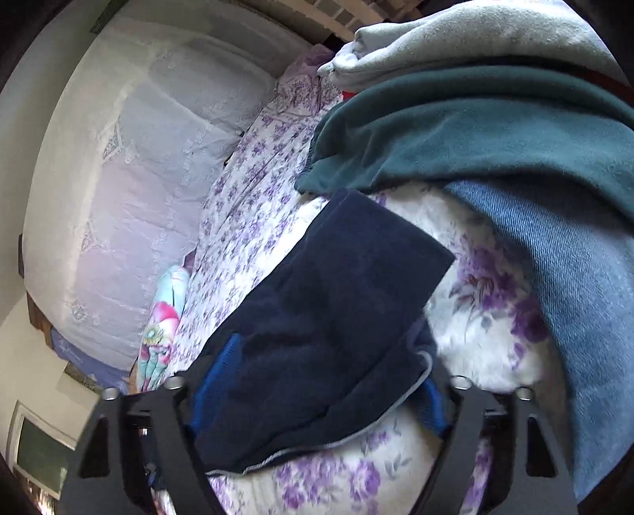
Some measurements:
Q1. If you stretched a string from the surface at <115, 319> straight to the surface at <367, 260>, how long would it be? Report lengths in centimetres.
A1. 137.7 cm.

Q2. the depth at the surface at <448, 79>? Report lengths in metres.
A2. 0.092 m.

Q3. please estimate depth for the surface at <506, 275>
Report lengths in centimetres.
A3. 7.2 cm.

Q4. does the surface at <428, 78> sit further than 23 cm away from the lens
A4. Nope.

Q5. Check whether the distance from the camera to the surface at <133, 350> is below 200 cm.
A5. Yep.

